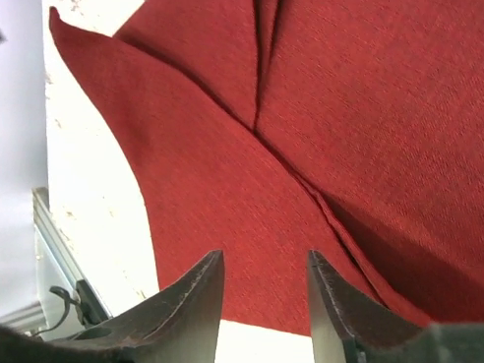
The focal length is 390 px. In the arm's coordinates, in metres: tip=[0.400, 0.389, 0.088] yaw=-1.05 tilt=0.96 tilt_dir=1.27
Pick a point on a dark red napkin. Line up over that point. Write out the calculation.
Dark red napkin: at (390, 122)
Where the gripper would land: (357, 226)
Error right in the picture ≈ 0.017 m
Error up in the picture ≈ 0.051 m
Picture right, in the arm's axes = (cos(yaw), sin(yaw)) = (cos(-1.05), sin(-1.05)) = (0.498, -0.867)
Picture up, in the arm's axes = (-sin(yaw), cos(yaw)) = (0.867, 0.498)
Move = error right * picture right + error up * picture up = 0.017 * (0.498, -0.867) + 0.051 * (0.867, 0.498) = (0.053, 0.011) m
Target = tip + move = (0.400, 0.389) + (0.053, 0.011) = (0.453, 0.400) m
Distance to move = sqrt(0.053^2 + 0.011^2) = 0.054 m
Lined up to begin with (within 0.02 m)? 0.054 >= 0.02, so no
